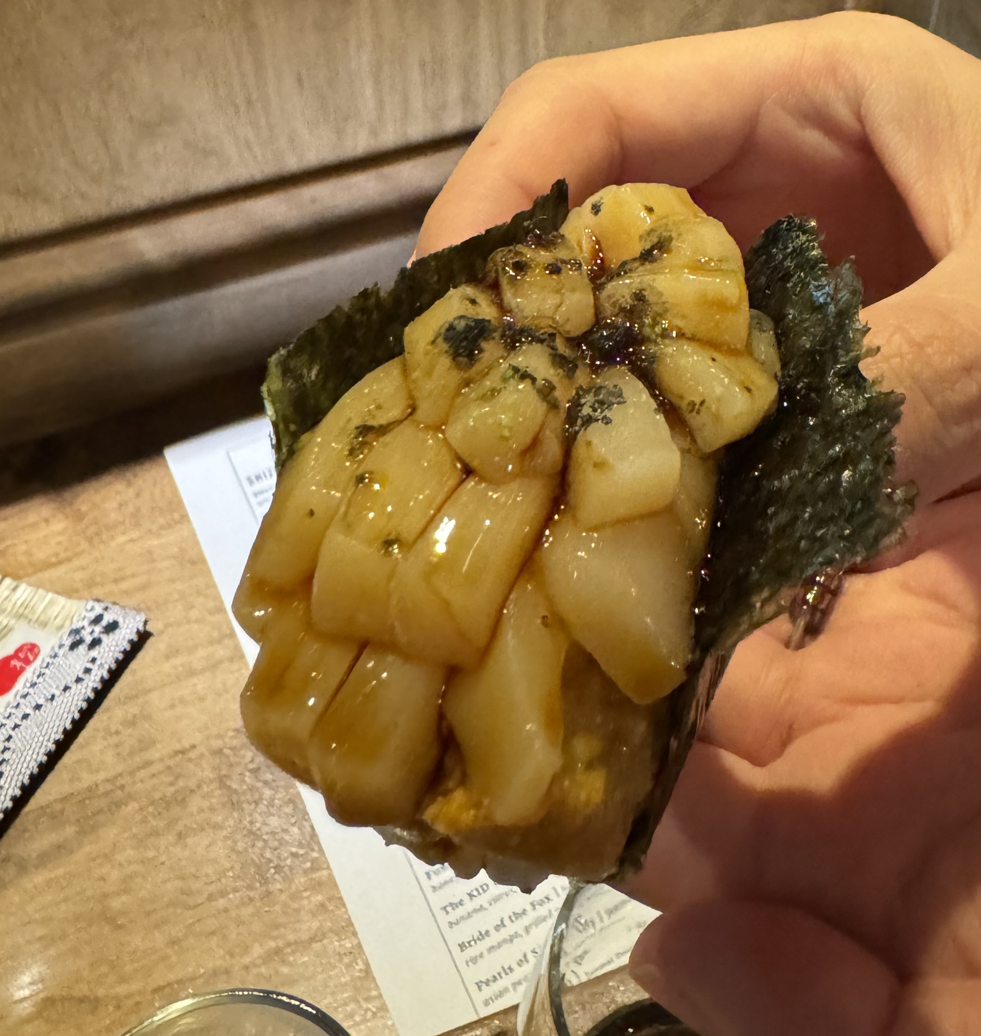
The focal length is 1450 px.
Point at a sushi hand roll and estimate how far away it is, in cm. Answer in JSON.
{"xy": [544, 525], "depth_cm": 15.3}
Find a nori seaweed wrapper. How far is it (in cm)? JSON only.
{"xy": [765, 475], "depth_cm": 16.1}
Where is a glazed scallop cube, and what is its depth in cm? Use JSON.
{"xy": [513, 710], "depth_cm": 14.6}
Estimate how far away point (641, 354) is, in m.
0.158
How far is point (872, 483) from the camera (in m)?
0.154
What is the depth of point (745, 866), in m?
0.223
